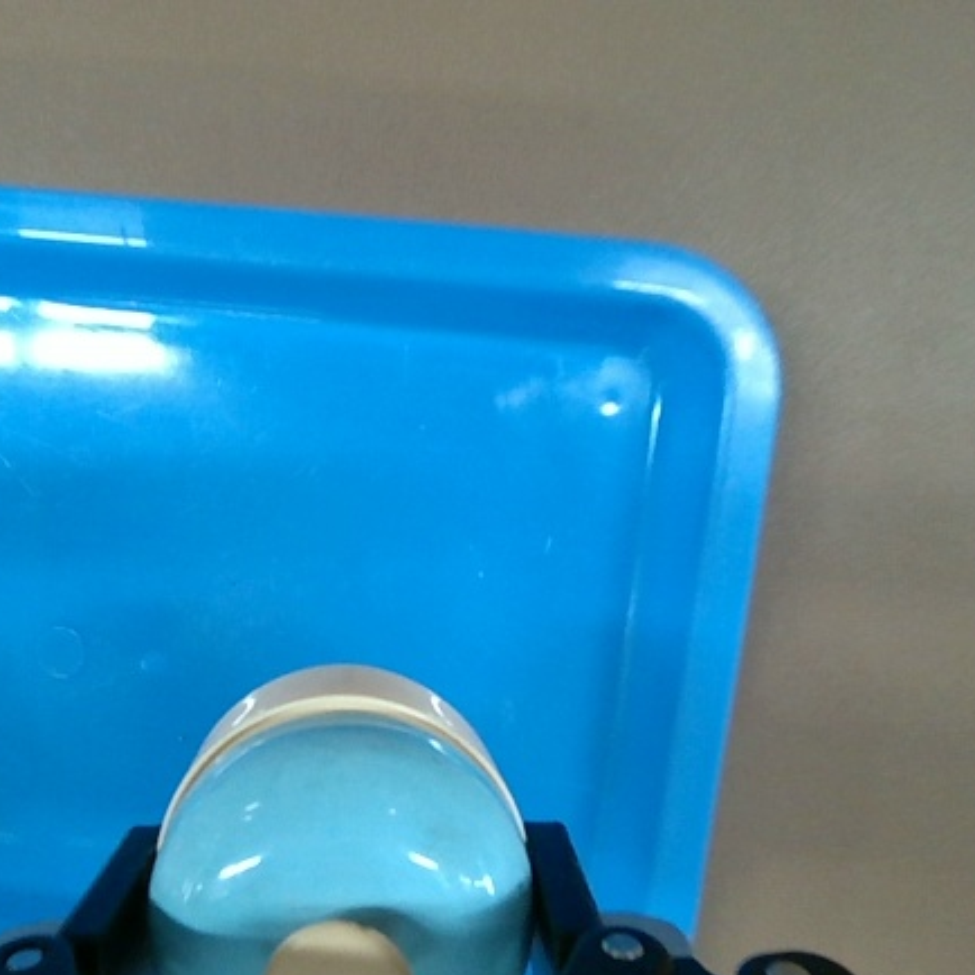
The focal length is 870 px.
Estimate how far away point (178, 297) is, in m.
0.25
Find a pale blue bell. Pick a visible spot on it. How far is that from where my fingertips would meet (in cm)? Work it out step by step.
Where the fingertips would meet: pixel (345, 859), depth ~ 16.4 cm
Pale blue bell: pixel (338, 854), depth ~ 11.6 cm
Ahead = object depth - fingertip depth = 11.6 - 16.4 = -4.8 cm
Right of the fingertips ~ 0.2 cm
Down from the fingertips ~ -1.8 cm
Distance = sqrt(ahead**2 + right**2 + down**2) = sqrt((-4.8)**2 + 0.2**2 + (-1.8)**2) = 5.1 cm
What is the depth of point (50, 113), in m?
0.25
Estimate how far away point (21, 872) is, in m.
0.28
